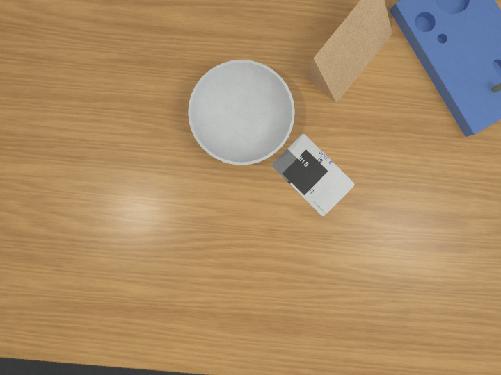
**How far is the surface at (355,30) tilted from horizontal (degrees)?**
47

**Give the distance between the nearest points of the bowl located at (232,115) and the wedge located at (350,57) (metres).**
0.03

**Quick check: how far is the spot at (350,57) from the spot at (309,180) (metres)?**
0.14

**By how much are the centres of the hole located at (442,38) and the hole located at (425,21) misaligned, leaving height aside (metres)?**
0.03

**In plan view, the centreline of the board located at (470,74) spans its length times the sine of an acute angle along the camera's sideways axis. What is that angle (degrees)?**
32

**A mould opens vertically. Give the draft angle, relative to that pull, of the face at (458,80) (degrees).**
90

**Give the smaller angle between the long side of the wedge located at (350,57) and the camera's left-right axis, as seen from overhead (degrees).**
51

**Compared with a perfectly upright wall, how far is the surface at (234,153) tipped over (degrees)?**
44

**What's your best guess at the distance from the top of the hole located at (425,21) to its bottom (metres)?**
0.01

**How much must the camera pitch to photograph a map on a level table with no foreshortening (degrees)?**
2

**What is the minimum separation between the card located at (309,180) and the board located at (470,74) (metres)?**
0.14

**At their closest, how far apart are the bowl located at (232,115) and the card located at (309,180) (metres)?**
0.02

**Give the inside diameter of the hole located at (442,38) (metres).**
0.01

